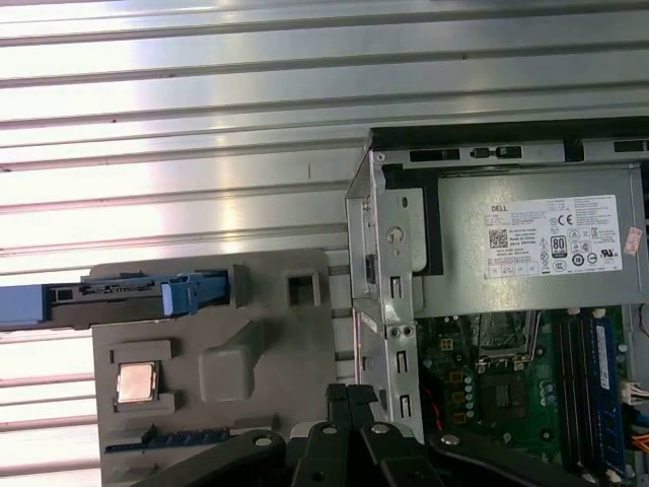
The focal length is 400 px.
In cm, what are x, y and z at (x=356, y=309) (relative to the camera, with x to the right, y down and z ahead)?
(2.8, 5.1, 33.0)

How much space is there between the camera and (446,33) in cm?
39.0

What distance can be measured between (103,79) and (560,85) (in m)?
0.443

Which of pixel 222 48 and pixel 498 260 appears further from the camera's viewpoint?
pixel 222 48

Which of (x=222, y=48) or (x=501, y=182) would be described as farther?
(x=222, y=48)

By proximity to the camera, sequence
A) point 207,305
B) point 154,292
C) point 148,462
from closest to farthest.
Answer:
point 154,292, point 207,305, point 148,462

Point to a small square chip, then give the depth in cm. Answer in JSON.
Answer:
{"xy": [135, 381], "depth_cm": 35.2}

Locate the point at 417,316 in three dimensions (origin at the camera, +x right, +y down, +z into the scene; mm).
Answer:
(52, 37, 219)

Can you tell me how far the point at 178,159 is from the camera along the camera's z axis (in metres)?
0.379

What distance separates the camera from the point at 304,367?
0.367 m

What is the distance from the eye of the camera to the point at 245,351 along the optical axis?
232 mm

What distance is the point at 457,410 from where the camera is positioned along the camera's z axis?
1.161ft

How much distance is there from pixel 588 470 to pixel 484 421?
0.098 meters

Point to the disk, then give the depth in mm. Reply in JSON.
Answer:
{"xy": [123, 294], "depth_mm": 220}

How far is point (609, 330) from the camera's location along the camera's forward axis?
333 mm

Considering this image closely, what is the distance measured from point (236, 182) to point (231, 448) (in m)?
0.305

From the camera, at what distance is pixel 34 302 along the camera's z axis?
0.213 metres

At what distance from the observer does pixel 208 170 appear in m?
0.379

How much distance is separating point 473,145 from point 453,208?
0.035 metres
